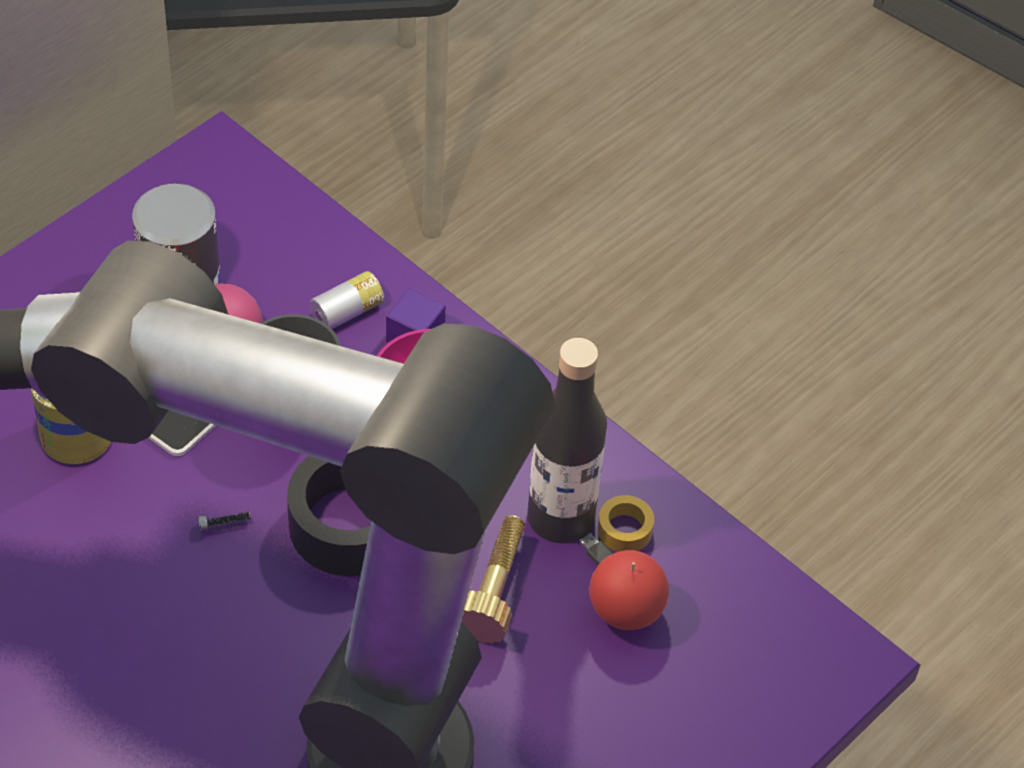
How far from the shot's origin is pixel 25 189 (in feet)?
7.84

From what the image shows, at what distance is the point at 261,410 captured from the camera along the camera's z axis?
1.64m

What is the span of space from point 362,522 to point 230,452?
0.459 ft

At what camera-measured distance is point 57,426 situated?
81.63 inches

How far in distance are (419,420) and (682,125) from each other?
2.08m

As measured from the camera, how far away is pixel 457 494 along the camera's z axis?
4.972 ft

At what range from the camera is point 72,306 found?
69.29 inches

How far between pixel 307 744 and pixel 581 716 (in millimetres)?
231

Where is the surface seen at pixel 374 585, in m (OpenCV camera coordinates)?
(-0.097, 0.142, 1.690)

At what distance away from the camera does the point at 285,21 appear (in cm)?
301.1

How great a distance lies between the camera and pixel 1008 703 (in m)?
2.97

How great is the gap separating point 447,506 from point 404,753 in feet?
1.13

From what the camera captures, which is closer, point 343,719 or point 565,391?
point 343,719

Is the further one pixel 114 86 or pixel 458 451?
pixel 114 86

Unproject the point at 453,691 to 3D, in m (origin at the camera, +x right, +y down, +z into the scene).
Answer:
(-0.045, 0.236, 1.846)

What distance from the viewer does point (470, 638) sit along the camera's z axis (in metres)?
1.86

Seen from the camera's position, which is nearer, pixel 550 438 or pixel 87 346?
pixel 87 346
